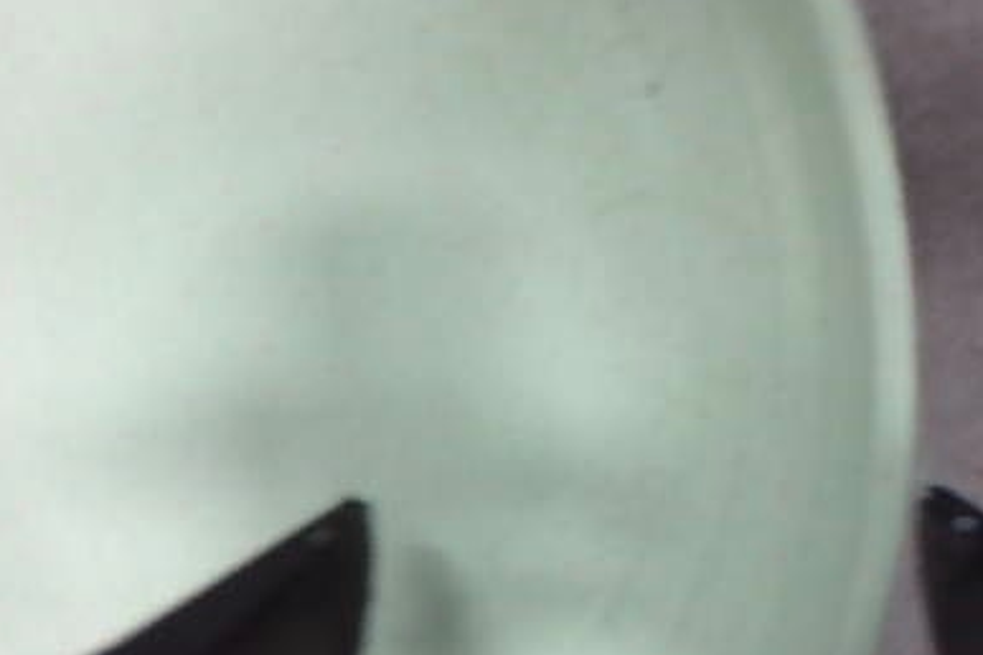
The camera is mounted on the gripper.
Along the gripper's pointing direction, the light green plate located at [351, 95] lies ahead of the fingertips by 33 millimetres.
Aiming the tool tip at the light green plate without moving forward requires 37 millimetres left and 44 millimetres up.
